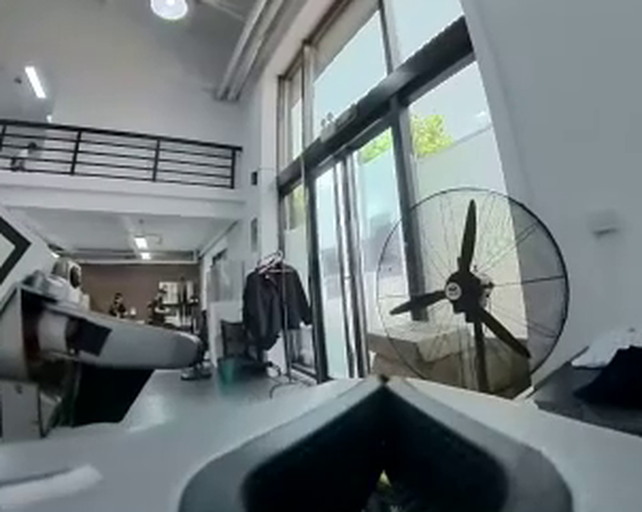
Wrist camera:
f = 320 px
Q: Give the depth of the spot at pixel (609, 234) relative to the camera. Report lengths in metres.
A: Looks like 0.827 metres.
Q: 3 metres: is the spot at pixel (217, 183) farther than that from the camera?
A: yes
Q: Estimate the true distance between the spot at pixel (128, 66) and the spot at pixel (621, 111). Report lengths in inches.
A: About 235.7 inches, straight-line.
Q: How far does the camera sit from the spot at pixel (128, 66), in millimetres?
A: The depth is 4344 millimetres.
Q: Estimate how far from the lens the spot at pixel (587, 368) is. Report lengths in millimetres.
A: I'd estimate 553 millimetres.
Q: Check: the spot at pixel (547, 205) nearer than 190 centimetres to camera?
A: yes
